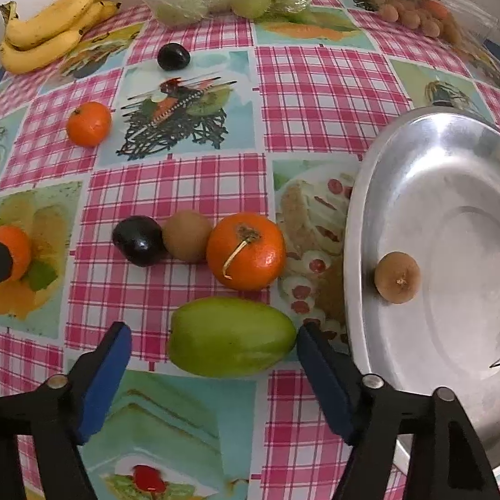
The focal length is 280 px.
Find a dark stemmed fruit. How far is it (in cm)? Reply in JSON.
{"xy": [136, 235], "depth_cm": 13.7}
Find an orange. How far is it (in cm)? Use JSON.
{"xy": [244, 250], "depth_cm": 11.5}
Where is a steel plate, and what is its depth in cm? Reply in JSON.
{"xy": [445, 191], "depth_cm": 13.2}
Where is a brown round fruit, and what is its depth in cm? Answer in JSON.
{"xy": [397, 274], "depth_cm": 10.8}
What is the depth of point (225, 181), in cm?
16.2
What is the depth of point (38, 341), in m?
0.15
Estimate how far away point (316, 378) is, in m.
0.09
